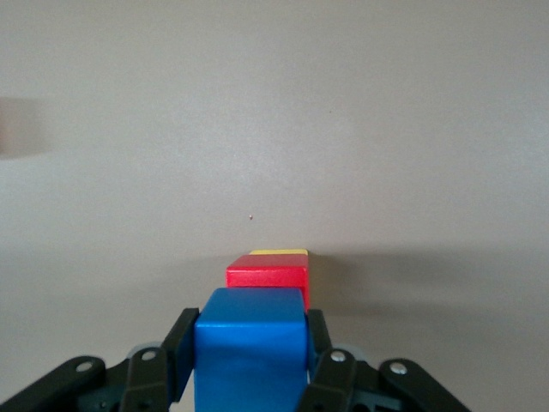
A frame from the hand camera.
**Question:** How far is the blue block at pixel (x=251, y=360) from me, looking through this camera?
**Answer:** Depth: 14 centimeters.

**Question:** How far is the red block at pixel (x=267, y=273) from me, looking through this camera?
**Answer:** Depth: 18 centimeters.

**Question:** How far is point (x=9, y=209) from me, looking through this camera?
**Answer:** Depth: 31 centimeters.

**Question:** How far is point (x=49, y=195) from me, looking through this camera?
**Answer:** Depth: 31 centimeters.

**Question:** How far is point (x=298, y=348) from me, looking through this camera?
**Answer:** Depth: 14 centimeters.

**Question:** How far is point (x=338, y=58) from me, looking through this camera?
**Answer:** Depth: 28 centimeters.

